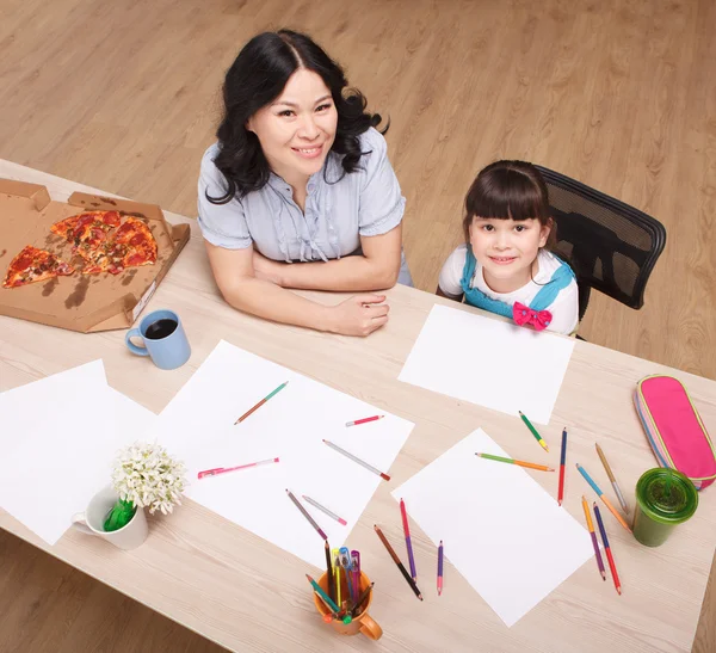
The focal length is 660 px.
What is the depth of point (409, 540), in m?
1.20
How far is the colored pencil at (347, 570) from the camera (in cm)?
103.1
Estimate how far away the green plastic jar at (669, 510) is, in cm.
109.7
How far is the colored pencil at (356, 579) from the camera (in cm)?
103.8
